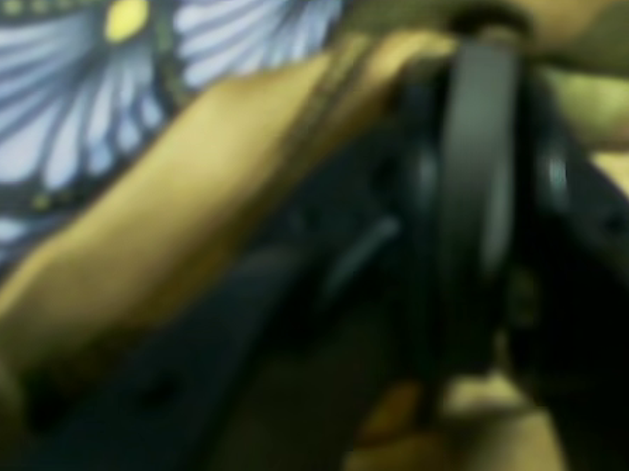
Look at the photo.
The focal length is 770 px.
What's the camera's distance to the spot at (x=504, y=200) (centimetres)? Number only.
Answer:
9.8
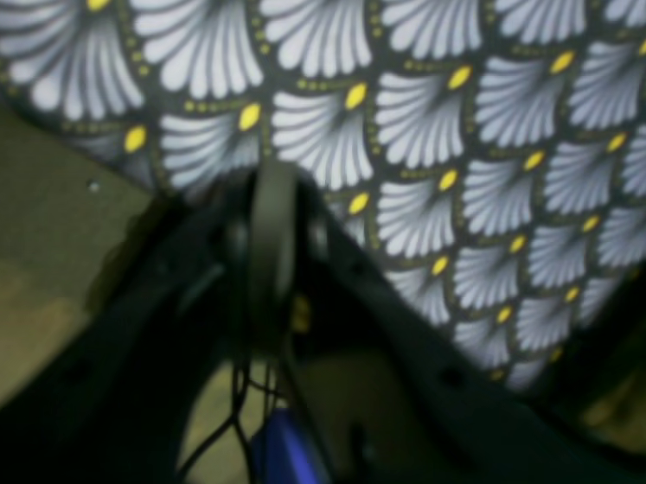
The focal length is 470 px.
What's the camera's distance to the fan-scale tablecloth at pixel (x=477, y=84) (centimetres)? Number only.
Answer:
12.2
